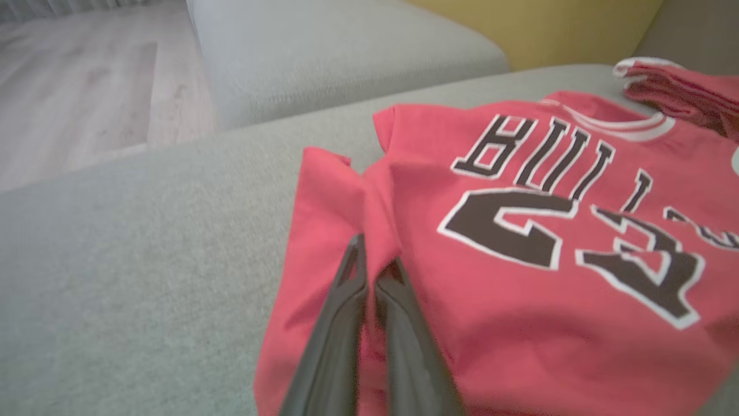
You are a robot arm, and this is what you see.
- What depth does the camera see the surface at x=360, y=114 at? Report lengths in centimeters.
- 27.8 centimeters or so.
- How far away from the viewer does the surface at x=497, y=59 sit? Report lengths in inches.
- Close to 21.6 inches.
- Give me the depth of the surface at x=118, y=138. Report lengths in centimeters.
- 90.2 centimeters, roughly.
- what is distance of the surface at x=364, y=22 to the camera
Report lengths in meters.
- It's 0.539 meters away.
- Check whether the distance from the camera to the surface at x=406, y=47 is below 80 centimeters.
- yep
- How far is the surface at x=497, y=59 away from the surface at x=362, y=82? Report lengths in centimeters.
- approx 30.6 centimeters
